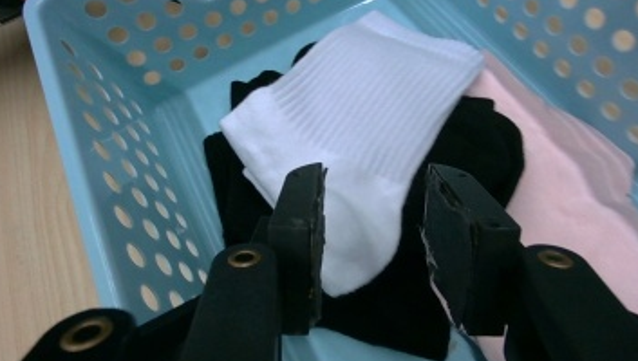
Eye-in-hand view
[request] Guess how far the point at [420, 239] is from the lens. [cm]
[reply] about 15.4 cm
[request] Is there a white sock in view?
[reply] yes
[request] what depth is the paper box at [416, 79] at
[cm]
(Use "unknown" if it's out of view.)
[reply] unknown
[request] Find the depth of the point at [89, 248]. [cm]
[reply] about 11.5 cm
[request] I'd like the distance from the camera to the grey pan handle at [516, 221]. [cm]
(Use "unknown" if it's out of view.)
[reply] unknown
